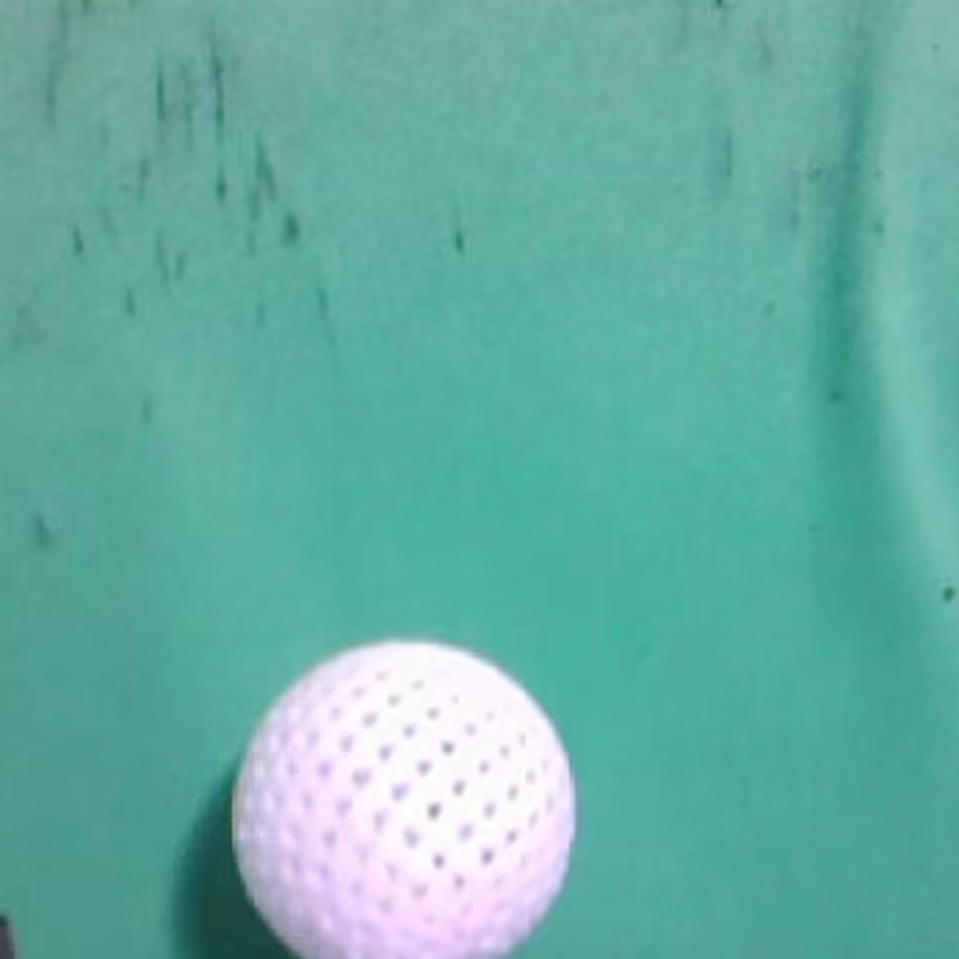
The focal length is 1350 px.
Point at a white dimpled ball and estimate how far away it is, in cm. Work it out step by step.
Position in the image: (404, 786)
Opposite edges: (233, 816), (573, 816)
Span in pixels = 573 − 233 = 340 px
Physical span ≈ 3.9 cm
Distance from the camera = focal length × physical span ÷ span in pixels = 1350 × 3.9 ÷ 340 = 15.5 cm
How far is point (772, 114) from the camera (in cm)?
17.7
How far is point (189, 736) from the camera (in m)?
0.181
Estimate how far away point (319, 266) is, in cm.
17.8
